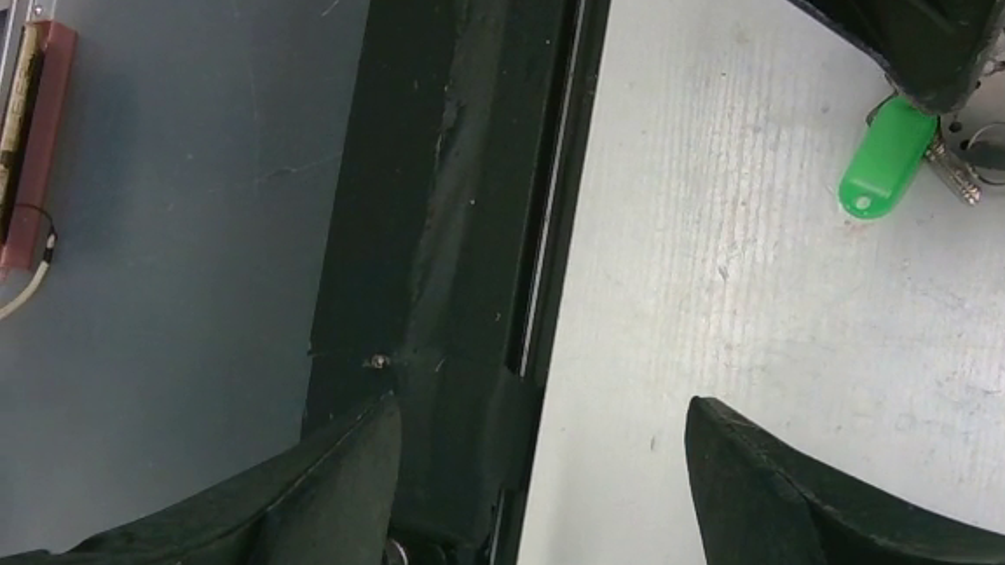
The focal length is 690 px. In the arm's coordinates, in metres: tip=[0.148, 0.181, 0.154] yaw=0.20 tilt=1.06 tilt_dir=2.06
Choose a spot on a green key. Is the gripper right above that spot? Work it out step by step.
Green key: at (880, 173)
Where the gripper would land: (713, 415)
Offset right in the picture ≈ 0.069 m
Offset up in the picture ≈ 0.092 m
Picture right, in the arm's axes = (cos(yaw), sin(yaw)) = (cos(0.20), sin(0.20)) = (0.980, 0.199)
Picture up, in the arm's axes = (-sin(yaw), cos(yaw)) = (-0.199, 0.980)
Move = offset right × picture right + offset up × picture up = 0.069 × (0.980, 0.199) + 0.092 × (-0.199, 0.980) = (0.049, 0.104) m
Goal = tip + move = (0.148, 0.181) + (0.049, 0.104) = (0.197, 0.285) m
Length of the move = √(0.049² + 0.104²) = 0.115 m
Lined up (within 0.02 m)? 0.115 ≥ 0.02, so no
